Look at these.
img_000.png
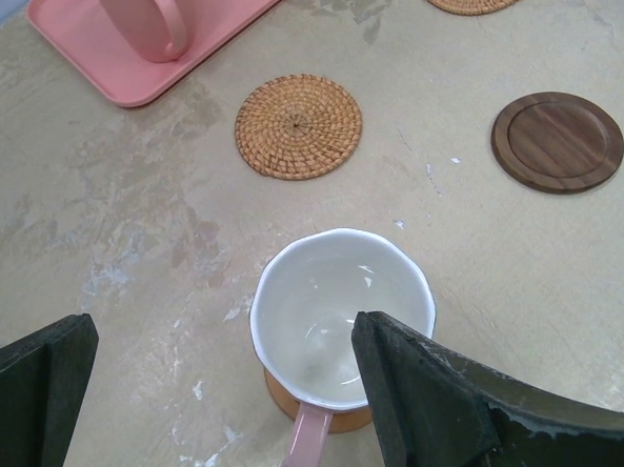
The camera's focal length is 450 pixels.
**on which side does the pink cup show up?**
left

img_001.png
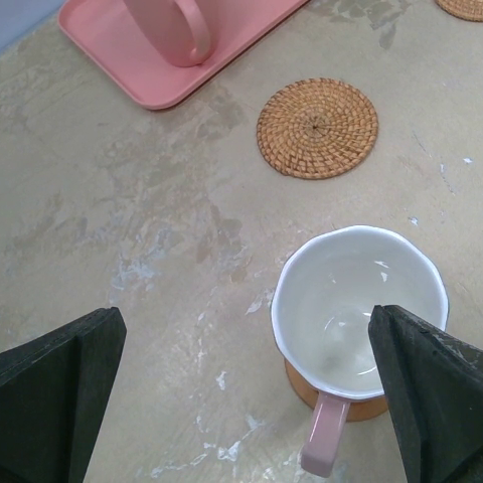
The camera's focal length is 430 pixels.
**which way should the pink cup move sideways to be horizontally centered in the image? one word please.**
left

